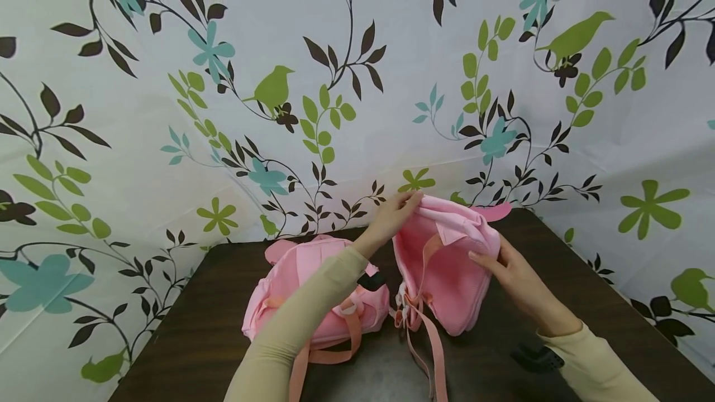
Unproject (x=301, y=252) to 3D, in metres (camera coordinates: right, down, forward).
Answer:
(-0.158, 0.152, 0.678)

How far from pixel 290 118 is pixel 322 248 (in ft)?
1.200

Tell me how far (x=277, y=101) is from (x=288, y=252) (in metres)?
0.414

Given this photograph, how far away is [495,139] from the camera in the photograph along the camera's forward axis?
23.98 inches

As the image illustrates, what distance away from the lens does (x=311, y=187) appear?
0.627 metres

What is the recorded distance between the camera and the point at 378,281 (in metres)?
0.446

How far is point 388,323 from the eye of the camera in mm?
522

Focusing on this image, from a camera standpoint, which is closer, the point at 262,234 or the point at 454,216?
the point at 454,216

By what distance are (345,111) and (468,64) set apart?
250 millimetres

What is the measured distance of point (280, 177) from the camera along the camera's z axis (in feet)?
2.025

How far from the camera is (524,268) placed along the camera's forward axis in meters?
0.355

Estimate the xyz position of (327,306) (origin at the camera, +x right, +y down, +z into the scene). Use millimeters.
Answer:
(-50, 176, 385)

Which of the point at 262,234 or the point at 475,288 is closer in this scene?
the point at 475,288

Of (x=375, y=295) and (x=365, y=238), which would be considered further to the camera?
(x=375, y=295)

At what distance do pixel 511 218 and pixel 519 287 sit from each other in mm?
484

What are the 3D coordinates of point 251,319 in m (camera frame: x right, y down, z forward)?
(-0.217, 0.262, 0.507)

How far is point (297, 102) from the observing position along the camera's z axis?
0.493 metres

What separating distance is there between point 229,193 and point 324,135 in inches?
13.54

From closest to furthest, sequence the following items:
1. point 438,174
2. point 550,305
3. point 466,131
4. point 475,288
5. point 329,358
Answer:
point 550,305, point 475,288, point 329,358, point 466,131, point 438,174

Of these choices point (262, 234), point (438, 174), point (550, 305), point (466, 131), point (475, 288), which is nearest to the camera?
point (550, 305)

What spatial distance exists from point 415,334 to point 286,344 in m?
0.240

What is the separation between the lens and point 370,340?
0.505 meters

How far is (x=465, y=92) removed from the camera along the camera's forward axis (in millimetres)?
515
